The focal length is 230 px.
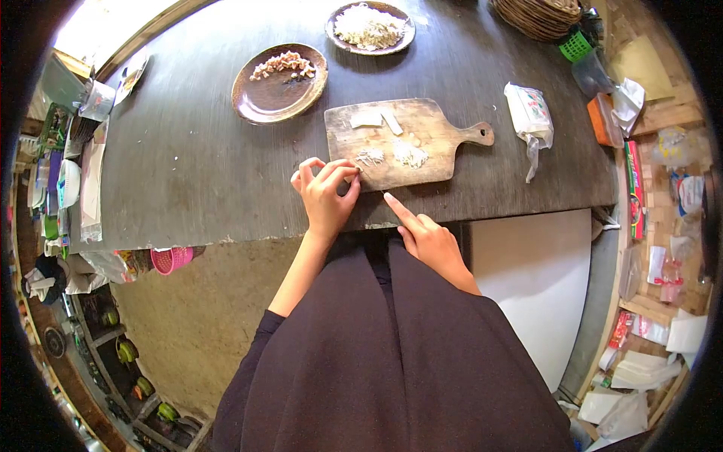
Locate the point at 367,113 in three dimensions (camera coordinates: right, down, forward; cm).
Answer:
(0.4, -19.3, 37.6)

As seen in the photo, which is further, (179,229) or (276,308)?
(179,229)

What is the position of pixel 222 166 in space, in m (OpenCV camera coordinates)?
(-0.280, -0.111, 0.384)

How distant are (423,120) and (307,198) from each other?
24.5 cm

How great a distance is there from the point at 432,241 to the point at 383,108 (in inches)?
9.61

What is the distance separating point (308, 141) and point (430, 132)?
22.0 cm

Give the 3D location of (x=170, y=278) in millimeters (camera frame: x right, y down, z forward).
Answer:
(-1549, 433, 1324)

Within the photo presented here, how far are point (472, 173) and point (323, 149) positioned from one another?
27.9 centimetres

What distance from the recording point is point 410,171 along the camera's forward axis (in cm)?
38.5

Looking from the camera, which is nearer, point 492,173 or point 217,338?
point 492,173

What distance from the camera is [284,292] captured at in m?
0.361

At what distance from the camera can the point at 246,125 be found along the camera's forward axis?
15.12 inches

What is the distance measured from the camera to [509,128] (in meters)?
0.402

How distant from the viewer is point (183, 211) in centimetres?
38.9

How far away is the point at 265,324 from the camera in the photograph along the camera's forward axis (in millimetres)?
348

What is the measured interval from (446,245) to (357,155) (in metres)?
0.205

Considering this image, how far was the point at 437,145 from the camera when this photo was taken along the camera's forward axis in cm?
38.5

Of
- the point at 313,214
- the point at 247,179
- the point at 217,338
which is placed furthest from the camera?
the point at 217,338

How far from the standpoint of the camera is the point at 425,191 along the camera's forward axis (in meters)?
0.404

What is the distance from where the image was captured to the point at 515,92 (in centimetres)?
36.0

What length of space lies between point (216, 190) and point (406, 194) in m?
0.363

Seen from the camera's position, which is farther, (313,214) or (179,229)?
(179,229)

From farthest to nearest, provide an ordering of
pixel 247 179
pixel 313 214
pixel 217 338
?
pixel 217 338
pixel 247 179
pixel 313 214
